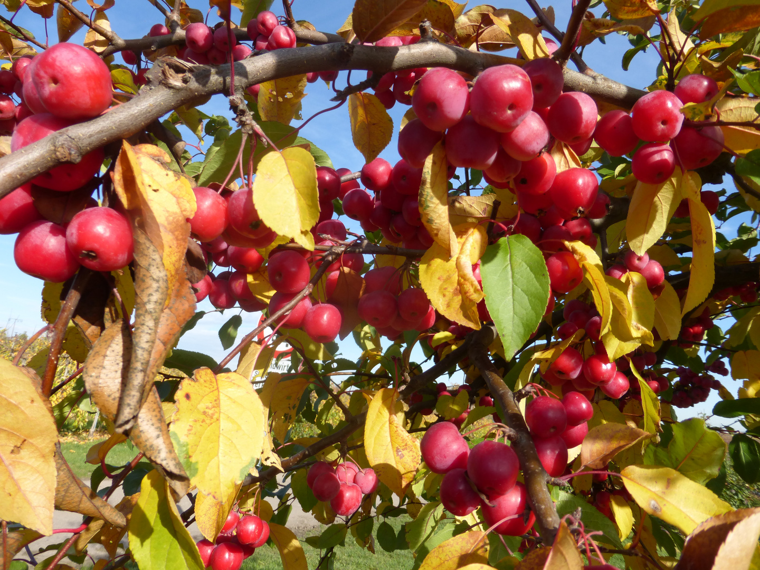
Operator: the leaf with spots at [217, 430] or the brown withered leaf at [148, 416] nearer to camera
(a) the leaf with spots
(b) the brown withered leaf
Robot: b
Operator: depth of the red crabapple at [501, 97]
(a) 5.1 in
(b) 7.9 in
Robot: b
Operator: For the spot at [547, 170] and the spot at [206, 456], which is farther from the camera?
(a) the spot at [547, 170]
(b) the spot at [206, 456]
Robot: a
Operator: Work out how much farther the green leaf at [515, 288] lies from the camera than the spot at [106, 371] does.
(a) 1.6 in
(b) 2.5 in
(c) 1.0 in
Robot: b
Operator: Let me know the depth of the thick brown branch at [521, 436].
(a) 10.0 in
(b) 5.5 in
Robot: a
